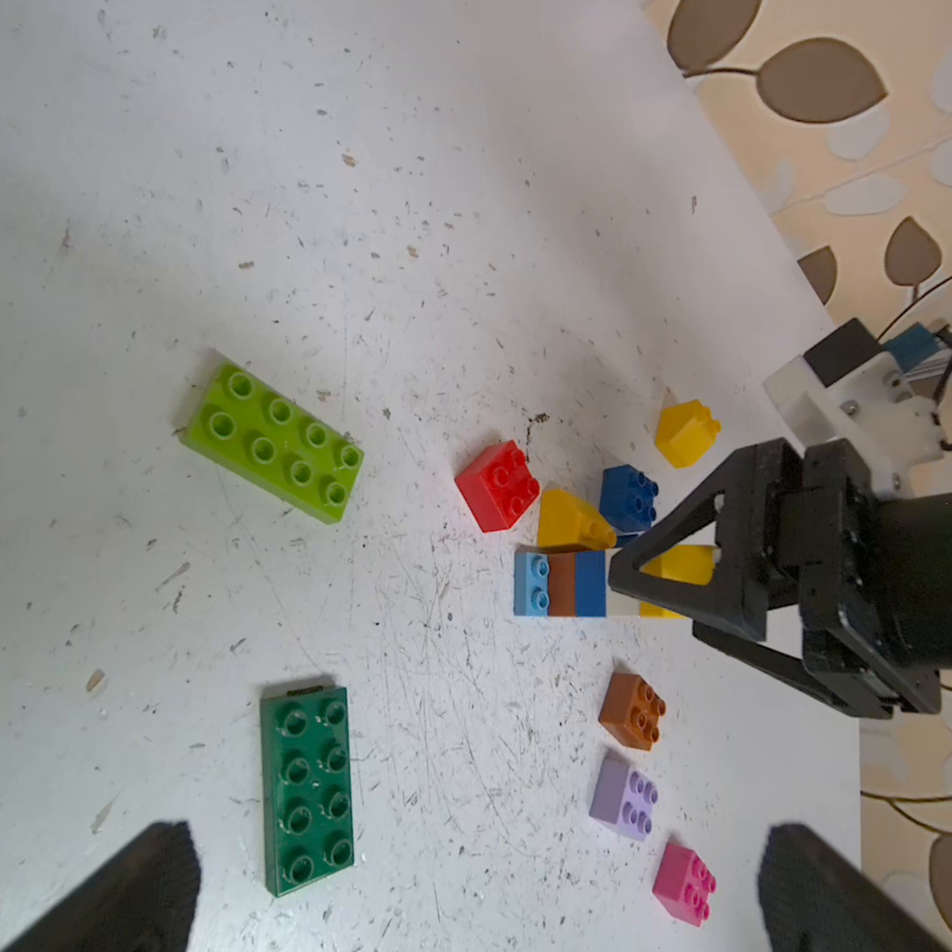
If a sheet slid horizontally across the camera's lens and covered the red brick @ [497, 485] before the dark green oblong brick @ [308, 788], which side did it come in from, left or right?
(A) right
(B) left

A

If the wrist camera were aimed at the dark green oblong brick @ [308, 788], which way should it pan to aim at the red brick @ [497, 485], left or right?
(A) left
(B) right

B

